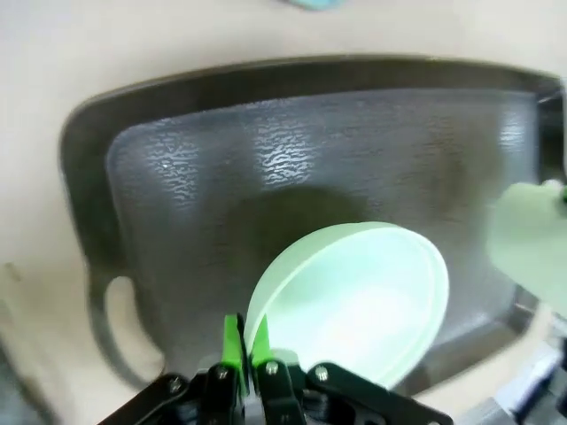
Q1. Need depth of the point at (174, 170) from the camera. Report lengths in cm. Format: JSON
A1. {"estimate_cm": 17.6}

Q2. Which has the larger depth value, the point at (230, 273) or the point at (63, 103)? Format: JSON
A2. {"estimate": "point at (230, 273)"}

Q3. What's the distance from my viewpoint to the point at (205, 347)? Report lengths in cm. Format: JSON
A3. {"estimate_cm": 21.9}

Q4. distance from camera to the point at (85, 383)? Report lengths in cm. Format: JSON
A4. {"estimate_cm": 21.5}

Q5. Q: distance between the point at (38, 128) and the point at (85, 383)? Report lengths in cm. Format: JSON
A5. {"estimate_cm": 20.5}

Q6. Q: distance between the point at (63, 103) and the point at (230, 273)? Report lengths in cm. Format: JSON
A6. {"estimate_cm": 14.9}

Q7. From the camera, how far is the point at (106, 253)? Report lengths in cm. Format: JSON
A7. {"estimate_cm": 17.0}

Q8. how far away is the point at (38, 128) from the camera in this shot
Report lengths in cm. Format: JSON
A8. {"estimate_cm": 15.1}

